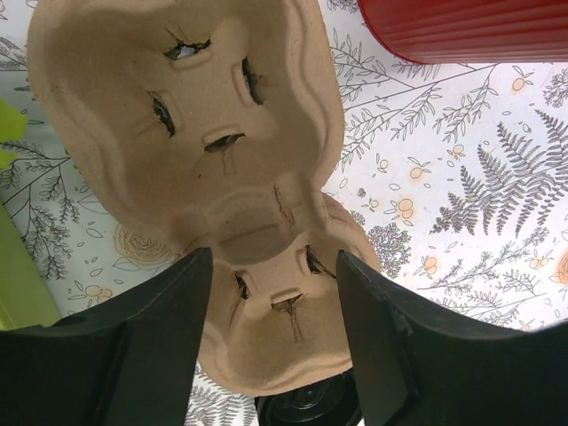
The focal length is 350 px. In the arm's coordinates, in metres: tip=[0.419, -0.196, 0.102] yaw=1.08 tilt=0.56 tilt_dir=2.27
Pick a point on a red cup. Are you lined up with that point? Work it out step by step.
Red cup: pixel (427, 31)
Spot straight below the gripper: (271, 254)
Offset right in the image ≈ 0.076 m
Offset up in the image ≈ 0.093 m
Image right, in the arm's axes = (cos(yaw), sin(yaw)) = (cos(1.08), sin(1.08)) = (0.471, 0.882)
Image up, in the arm's axes = (-sin(yaw), cos(yaw)) = (-0.882, 0.471)
Move = offset right * image right + offset up * image up = 0.076 * (0.471, 0.882) + 0.093 * (-0.882, 0.471) = (-0.046, 0.111) m
Target = tip + move = (0.419, -0.196) + (-0.046, 0.111) = (0.373, -0.085) m
Length of the move = sqrt((-0.046)^2 + 0.111^2) = 0.120 m
Lined up (within 0.02 m)? 0.120 >= 0.02, so no
